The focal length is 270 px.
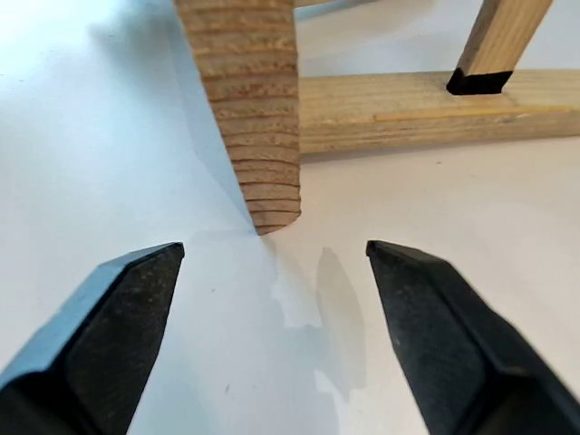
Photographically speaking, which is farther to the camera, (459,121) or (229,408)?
(459,121)

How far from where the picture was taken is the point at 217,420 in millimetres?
103

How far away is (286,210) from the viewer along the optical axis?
131 millimetres

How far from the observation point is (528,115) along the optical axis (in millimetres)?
145

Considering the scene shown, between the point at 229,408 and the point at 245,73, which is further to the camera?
the point at 229,408

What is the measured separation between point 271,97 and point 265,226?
6.5 centimetres

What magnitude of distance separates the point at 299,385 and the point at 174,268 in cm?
6.6

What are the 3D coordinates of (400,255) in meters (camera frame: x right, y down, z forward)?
(0.034, 0.007, 0.081)

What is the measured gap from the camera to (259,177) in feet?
0.364

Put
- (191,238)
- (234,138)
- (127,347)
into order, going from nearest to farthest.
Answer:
(127,347), (234,138), (191,238)

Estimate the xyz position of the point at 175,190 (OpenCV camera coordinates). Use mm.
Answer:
(-60, -23, 151)

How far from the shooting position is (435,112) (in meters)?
0.138

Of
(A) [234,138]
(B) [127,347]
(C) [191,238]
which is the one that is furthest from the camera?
(C) [191,238]

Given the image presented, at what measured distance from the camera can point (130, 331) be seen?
6.8 centimetres

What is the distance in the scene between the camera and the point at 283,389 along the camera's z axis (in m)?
0.107

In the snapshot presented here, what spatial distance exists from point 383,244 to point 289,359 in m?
0.060

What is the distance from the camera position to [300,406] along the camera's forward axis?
105mm

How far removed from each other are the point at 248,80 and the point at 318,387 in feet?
0.362

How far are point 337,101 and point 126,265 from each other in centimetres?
12.0

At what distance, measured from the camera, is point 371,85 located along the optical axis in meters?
0.144

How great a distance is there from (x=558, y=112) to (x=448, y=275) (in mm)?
154

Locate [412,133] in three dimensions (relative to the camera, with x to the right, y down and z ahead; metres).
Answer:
(0.067, -0.052, 0.145)
